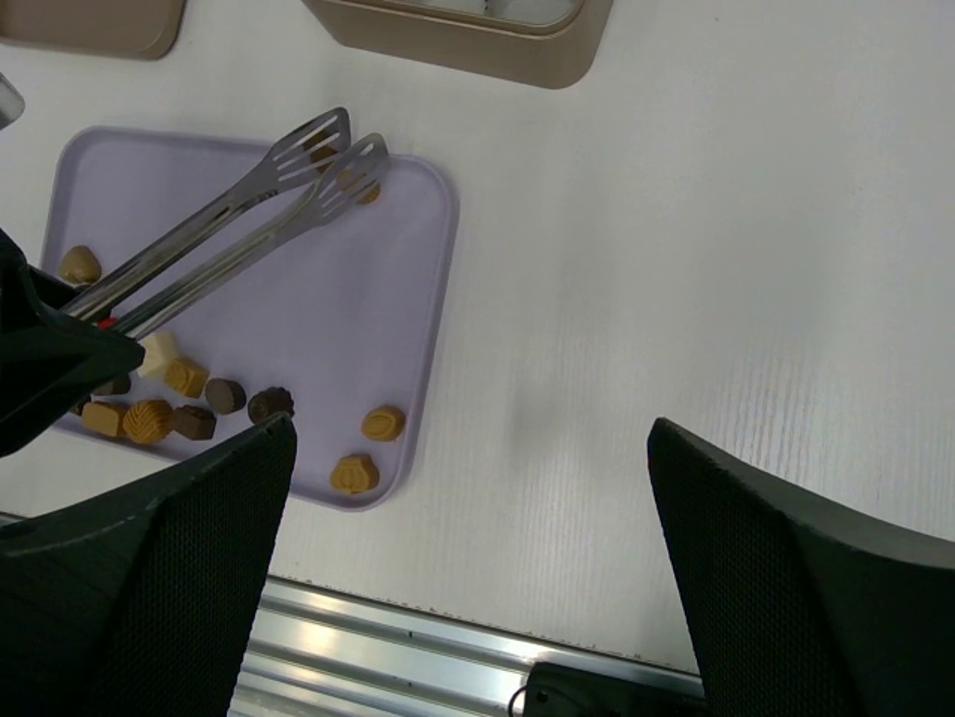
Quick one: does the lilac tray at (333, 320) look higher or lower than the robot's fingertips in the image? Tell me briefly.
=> In the image, the lilac tray at (333, 320) appears higher than the robot's fingertips.
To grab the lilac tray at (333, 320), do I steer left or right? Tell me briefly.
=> With the gripper as reference, the lilac tray at (333, 320) sits to the left.
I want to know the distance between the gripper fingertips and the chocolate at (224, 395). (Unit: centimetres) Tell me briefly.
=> The gap from the gripper tips to the chocolate at (224, 395) is around 27.4 centimetres.
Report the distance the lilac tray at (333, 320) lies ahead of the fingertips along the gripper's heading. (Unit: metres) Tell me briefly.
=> The approach depth from the fingertips to the lilac tray at (333, 320) is about 0.175 metres.
